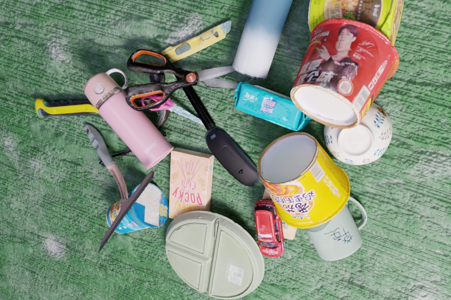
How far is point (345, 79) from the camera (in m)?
0.547
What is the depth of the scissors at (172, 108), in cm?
78.7
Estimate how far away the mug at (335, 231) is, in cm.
74.2
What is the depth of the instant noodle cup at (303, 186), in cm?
68.7
